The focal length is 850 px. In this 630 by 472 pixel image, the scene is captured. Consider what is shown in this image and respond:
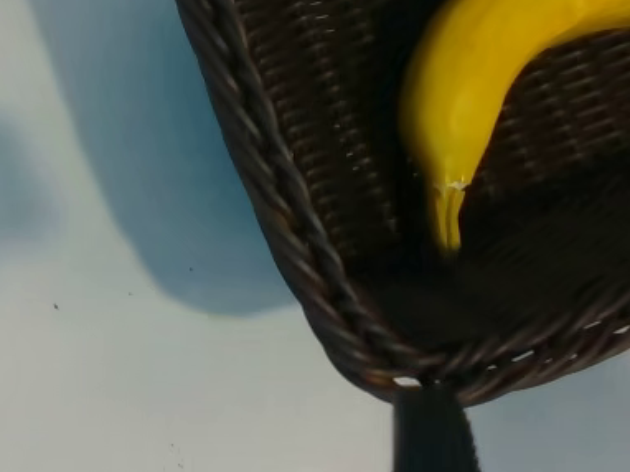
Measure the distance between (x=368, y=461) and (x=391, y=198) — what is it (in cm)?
10.8

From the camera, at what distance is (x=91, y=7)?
352 mm

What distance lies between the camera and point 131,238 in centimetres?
34.3

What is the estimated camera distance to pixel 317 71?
1.210 feet

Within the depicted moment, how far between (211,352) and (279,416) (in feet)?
0.123

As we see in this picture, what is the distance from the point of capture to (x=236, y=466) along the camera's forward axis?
34.2cm

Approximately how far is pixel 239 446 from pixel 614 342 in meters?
0.150

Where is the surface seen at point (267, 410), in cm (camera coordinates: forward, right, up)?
(34.9, -1.9, -6.9)

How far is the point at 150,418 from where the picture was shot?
33.5 centimetres

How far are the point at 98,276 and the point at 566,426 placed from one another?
0.693 ft

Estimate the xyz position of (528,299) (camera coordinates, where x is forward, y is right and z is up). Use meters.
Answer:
(0.292, 0.071, -0.021)

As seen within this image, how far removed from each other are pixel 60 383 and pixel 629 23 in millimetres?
290

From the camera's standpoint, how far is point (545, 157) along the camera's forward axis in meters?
0.391

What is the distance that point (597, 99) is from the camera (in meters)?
0.401

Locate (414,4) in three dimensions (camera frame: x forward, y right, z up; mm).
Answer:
(385, 46, 106)

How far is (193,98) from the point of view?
35.9 centimetres

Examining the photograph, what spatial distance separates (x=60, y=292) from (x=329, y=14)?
16.6 cm

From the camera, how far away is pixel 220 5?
251mm
